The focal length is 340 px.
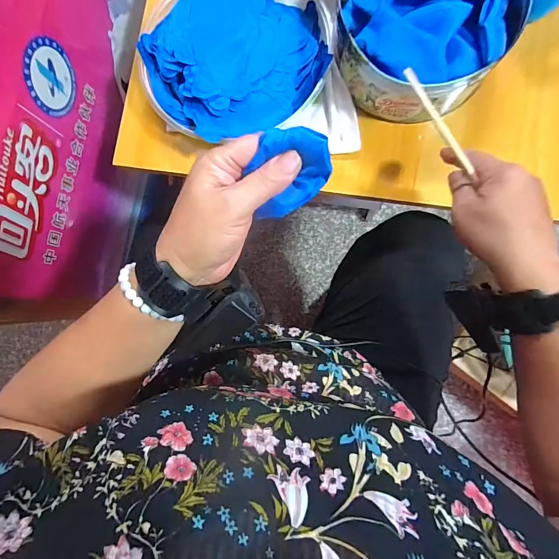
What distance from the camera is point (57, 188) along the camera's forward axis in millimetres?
465

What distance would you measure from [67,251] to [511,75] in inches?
25.36

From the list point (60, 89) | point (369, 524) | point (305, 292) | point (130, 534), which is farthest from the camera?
point (305, 292)

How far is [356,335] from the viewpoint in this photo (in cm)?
49.5

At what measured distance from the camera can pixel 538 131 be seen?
429 millimetres

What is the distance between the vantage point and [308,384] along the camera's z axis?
31.0 centimetres

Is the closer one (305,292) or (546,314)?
(546,314)

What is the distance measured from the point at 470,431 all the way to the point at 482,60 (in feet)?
2.57

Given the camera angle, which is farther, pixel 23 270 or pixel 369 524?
pixel 23 270

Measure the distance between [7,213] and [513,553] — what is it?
54.9 cm

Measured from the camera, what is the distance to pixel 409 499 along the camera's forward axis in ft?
0.64

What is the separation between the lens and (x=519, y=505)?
0.708ft

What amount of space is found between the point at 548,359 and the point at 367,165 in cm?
26.7

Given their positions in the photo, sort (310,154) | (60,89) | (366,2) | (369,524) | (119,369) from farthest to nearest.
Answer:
(60,89)
(366,2)
(119,369)
(310,154)
(369,524)

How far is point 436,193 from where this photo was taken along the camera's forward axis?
420 mm

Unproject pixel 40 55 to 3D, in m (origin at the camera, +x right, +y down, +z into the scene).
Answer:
(-0.298, -0.279, 0.396)

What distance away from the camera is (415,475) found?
0.676 ft

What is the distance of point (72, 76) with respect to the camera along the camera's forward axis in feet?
1.49

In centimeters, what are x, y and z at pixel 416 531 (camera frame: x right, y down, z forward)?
(6.9, 13.0, 18.4)

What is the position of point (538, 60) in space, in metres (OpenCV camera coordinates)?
(0.300, -0.257, 0.434)

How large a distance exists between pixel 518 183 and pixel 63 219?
1.832 ft

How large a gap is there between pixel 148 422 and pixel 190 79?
0.38 m

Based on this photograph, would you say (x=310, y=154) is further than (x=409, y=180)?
No
